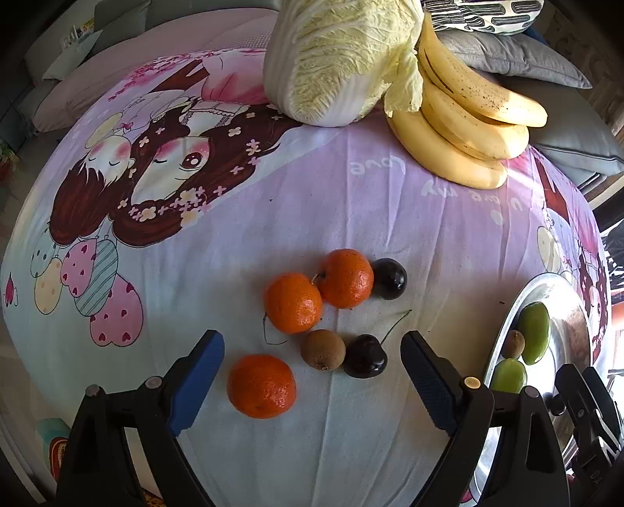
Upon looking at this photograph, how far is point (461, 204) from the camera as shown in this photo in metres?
0.19

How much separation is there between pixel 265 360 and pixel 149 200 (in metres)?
0.17

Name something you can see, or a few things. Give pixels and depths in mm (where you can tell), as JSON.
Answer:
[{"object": "pale cabbage", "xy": [335, 58]}, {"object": "brown kiwi", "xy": [323, 349], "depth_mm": 131}]

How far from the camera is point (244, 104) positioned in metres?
0.21

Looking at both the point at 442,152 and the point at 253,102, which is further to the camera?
the point at 253,102

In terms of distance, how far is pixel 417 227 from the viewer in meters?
0.18

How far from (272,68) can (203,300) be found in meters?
0.19

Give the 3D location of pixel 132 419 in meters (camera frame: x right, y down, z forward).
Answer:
(-0.062, 0.053, 0.053)

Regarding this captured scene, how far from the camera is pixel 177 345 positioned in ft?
0.46

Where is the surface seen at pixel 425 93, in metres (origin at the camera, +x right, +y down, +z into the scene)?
(0.097, -0.148, 0.145)

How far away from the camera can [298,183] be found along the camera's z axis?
18.0 centimetres

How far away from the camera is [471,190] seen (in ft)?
0.64

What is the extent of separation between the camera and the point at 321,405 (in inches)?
5.36

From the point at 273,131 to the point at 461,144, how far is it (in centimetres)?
17.6

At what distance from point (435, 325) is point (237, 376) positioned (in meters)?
0.14

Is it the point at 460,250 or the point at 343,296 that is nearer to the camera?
the point at 343,296

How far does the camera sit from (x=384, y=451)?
12.5 cm

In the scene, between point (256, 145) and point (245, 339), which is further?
point (256, 145)
